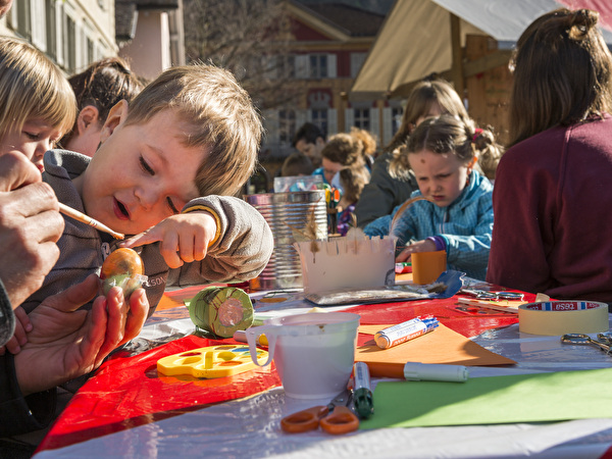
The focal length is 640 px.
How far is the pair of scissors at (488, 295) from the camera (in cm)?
185.9
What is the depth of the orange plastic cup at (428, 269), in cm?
228.3
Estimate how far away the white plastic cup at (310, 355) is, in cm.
97.1
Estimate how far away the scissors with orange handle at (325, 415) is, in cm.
83.8
